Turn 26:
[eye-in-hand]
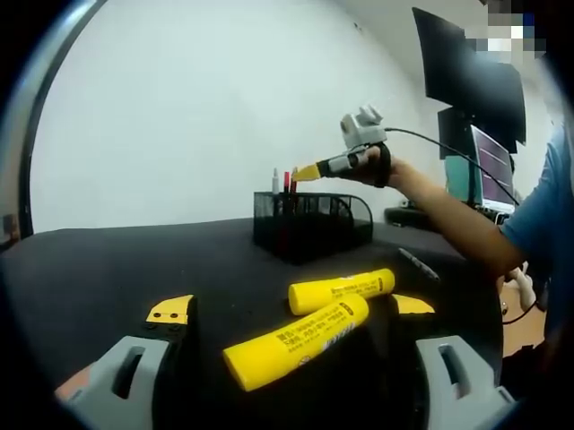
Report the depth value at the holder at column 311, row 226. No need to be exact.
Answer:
33 centimetres
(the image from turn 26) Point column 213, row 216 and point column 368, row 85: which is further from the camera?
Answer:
point column 368, row 85
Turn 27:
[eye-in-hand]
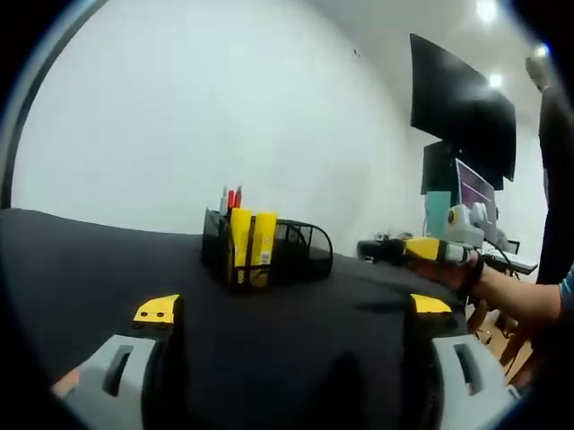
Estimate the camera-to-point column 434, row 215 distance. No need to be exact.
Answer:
81 centimetres
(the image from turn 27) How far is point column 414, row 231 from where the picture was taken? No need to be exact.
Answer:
195 centimetres
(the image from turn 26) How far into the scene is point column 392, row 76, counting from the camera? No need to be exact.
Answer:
111 centimetres
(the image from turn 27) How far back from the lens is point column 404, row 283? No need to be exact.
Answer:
35 centimetres
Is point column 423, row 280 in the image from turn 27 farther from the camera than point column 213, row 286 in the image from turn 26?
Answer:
yes
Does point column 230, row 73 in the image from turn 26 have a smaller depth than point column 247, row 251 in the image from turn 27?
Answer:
no
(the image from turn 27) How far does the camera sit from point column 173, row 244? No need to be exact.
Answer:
40 centimetres
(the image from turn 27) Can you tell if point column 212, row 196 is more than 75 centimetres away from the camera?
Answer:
no
